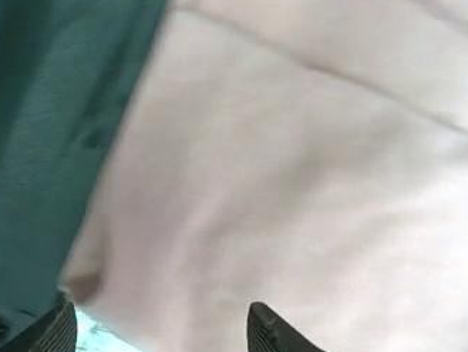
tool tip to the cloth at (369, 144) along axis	5.7 centimetres.
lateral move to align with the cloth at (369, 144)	Right: 6.6 centimetres.
